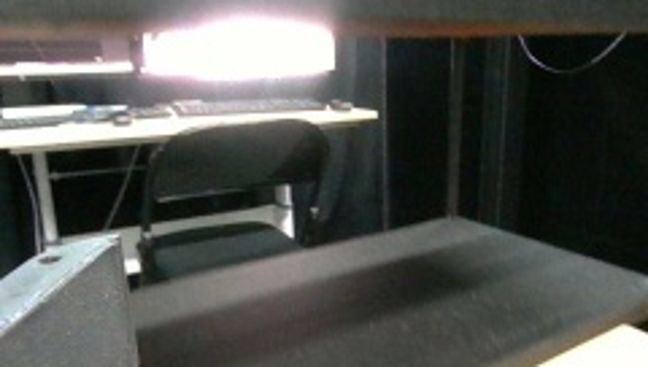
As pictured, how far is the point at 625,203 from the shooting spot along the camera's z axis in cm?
127.1

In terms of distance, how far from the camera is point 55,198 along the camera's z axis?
2070mm

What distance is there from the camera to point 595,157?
1.336 meters

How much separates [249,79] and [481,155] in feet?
4.008

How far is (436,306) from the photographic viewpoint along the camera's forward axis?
53.8cm

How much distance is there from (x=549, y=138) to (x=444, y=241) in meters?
0.879

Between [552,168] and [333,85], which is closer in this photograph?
[552,168]

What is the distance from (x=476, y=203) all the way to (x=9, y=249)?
1.671m

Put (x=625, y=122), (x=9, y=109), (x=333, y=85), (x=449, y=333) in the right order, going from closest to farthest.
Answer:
(x=449, y=333) < (x=625, y=122) < (x=9, y=109) < (x=333, y=85)

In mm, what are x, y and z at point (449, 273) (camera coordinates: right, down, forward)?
(132, 95, 606)

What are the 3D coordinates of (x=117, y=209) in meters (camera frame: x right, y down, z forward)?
(-0.745, 0.096, 2.165)

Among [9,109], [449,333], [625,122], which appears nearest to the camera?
[449,333]

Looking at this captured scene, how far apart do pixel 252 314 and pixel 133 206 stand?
1.797m

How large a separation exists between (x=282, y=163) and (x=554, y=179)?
2.226 feet

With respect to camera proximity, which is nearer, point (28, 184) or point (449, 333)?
point (449, 333)

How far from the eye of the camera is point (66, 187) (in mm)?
2084

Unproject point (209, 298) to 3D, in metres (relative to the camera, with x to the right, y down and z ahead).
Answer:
(-0.108, 0.109, 0.555)

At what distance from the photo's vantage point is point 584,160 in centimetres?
136.1

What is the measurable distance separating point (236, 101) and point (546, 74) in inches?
45.67

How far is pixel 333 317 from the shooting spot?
0.518 m

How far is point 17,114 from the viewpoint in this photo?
6.194ft

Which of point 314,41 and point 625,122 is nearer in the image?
point 625,122

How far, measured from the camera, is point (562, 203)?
1.424m
